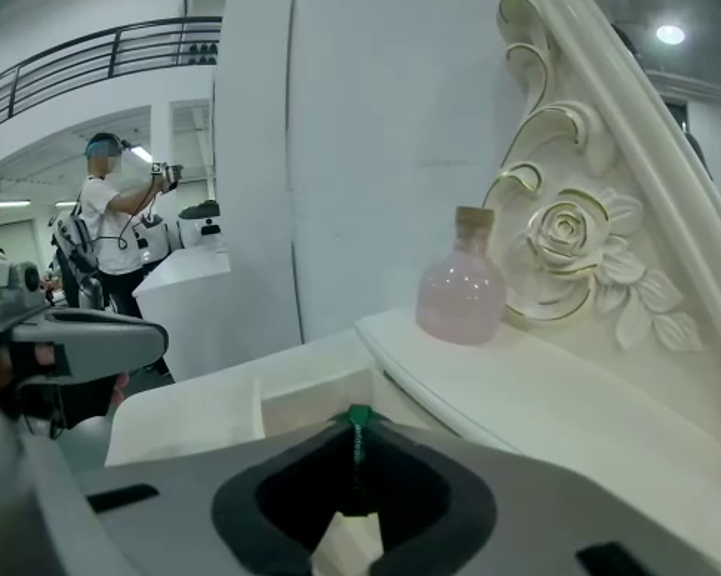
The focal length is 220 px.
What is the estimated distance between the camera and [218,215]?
5.910ft

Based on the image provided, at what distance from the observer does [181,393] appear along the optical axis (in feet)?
0.70

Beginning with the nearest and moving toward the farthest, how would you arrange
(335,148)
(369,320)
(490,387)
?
(490,387) < (369,320) < (335,148)

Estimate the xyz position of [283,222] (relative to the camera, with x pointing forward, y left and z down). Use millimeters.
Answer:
(803, 285, -247)

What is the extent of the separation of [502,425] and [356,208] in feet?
1.45

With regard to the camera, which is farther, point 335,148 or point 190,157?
point 190,157

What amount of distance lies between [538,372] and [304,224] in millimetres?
717

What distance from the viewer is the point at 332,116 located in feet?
1.53

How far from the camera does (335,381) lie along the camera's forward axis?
0.559 feet

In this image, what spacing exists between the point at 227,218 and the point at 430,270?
760 millimetres

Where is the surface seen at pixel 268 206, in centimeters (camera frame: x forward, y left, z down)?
(75.8, 32.7, -29.8)

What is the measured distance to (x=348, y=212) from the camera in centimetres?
48.3

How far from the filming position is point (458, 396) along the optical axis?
0.12 m

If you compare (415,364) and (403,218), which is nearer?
(415,364)

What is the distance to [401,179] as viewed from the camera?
13.35 inches

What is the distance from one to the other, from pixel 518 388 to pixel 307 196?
2.272ft

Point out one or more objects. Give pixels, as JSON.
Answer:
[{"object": "thin green stick", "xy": [357, 433]}]

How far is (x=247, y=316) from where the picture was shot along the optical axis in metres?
0.83
